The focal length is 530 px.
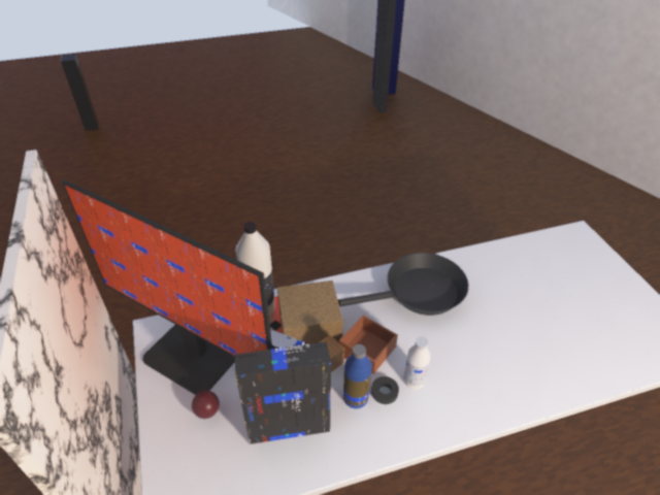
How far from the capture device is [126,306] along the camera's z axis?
2.703 metres

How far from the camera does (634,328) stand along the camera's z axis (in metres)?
1.488

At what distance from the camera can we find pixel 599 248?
68.12 inches

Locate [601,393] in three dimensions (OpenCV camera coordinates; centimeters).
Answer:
(68.9, 37.0, 133.5)

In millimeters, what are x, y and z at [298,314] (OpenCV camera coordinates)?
(-83, 176, 1391)

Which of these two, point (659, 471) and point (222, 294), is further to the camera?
point (659, 471)

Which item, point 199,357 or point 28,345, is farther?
point 199,357

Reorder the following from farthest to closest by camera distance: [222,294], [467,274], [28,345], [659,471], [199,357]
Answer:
1. [659,471]
2. [467,274]
3. [199,357]
4. [222,294]
5. [28,345]

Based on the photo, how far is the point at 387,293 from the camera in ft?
4.971

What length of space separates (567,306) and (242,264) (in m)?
1.030

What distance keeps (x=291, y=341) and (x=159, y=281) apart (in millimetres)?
339

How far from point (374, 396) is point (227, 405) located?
0.366 meters

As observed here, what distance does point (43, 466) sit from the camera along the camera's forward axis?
793 mm

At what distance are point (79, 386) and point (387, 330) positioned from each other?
745 mm

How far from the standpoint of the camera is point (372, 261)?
2957 mm

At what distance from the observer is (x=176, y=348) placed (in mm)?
1417

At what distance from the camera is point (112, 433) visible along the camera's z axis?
124.4 cm

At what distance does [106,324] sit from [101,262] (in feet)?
0.611

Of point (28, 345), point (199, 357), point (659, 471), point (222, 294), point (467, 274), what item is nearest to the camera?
point (28, 345)

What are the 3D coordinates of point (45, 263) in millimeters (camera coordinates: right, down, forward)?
(-543, 31, 1007)

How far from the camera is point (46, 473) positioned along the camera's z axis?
79.9 cm

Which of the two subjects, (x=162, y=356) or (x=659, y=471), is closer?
(x=162, y=356)

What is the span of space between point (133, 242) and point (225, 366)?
0.411m
